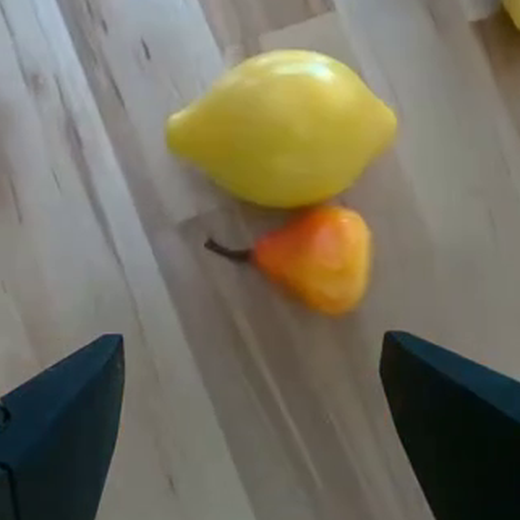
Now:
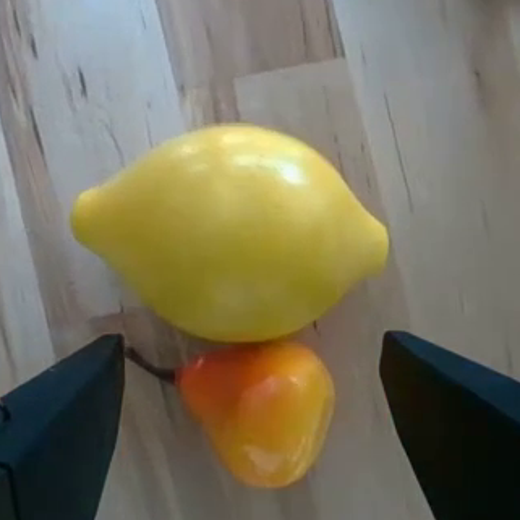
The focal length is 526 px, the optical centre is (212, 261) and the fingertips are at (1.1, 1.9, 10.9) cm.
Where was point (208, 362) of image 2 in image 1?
[271, 236]
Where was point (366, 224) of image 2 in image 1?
[381, 109]
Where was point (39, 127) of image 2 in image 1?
[118, 85]
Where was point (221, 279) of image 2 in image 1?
[281, 162]
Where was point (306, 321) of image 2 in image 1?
[347, 180]
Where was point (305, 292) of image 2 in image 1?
[345, 161]
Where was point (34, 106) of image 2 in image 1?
[112, 70]
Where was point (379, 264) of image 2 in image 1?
[393, 137]
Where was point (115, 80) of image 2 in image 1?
[170, 45]
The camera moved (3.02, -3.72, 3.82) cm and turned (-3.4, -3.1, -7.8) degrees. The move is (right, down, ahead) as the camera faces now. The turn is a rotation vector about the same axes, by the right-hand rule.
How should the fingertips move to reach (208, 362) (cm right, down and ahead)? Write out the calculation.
Match in image 1: (271, 236)
Lens distortion: small
With the camera's turn undone = (271, 236) rotated by (3.4, 3.1, 7.8) degrees = (305, 215)
Parallax in y = 215 - 362 = -147 px
Pixels from centre = 215 - 261 = -46 px
Depth = (focal length · move down - pixels from centre · move ahead) / parallax = (526 · (-3.72) - (-46) · 3.82) / (-147) = (-1956.72 - (-175.72)) / (-147) = -1781 / (-147) = 12.1 cm
Right of the camera = (x - centre x) · depth / focal length = (208 - 212) · 12.1 / 526 = -0.1 cm
Down from the camera = (y - centre y) · depth / focal length = (362 - 261) · 12.1 / 526 = 2.3 cm
Offset = (right, down, depth) - fingertips = (-0.1, 2.3, 12.1) - (1.1, 1.9, 10.9) = (-1.2, 0.4, 1.2) cm
Between the fingers? maybe
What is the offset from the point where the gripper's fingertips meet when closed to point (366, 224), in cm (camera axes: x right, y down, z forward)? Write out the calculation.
Match in image 1: (381, 109)
Lens distortion: small
With the camera's turn undone = (381, 109) rotated by (3.4, 3.1, 7.8) degrees = (438, 99)
Parallax in y = 99 - 224 = -125 px
Pixels from centre = 99 - 261 = -162 px
Depth = (focal length · move down - pixels from centre · move ahead) / parallax = (526 · (-3.72) - (-162) · 3.82) / (-125) = (-1956.72 - (-618.84)) / (-125) = -1337.88 / (-125) = 10.7 cm
Right of the camera = (x - centre x) · depth / focal length = (366 - 212) · 10.7 / 526 = 3.1 cm
Down from the camera = (y - centre y) · depth / focal length = (224 - 261) · 10.7 / 526 = -0.8 cm
Offset = (right, down, depth) - fingertips = (3.1, -0.8, 10.7) - (1.1, 1.9, 10.9) = (2.0, -2.7, -0.2) cm
Between the fingers? no
